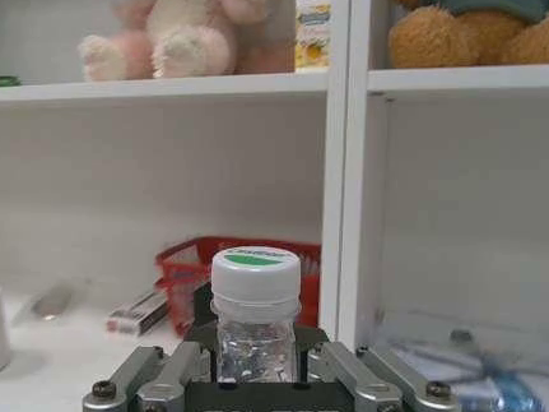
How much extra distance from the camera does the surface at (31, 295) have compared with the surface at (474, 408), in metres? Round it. 0.35 m
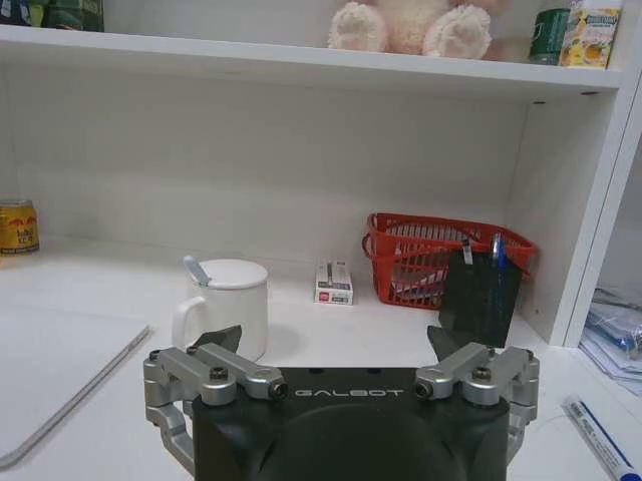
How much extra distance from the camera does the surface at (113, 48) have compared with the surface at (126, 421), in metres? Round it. 0.15 m
